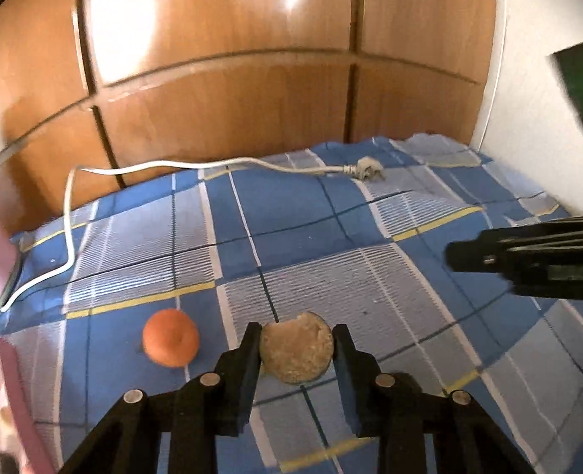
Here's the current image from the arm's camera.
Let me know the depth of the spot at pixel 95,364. Roughly 6 inches.
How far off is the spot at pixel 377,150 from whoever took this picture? The camera is 16 inches from the spot at pixel 377,150.
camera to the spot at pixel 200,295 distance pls About 8 inches from the camera.
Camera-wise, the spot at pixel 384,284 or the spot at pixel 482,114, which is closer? Closer: the spot at pixel 384,284
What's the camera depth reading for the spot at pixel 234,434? Depth: 2 inches.
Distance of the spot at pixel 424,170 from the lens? Maybe 15 inches.
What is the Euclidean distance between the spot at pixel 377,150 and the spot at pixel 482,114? 15 inches or so.
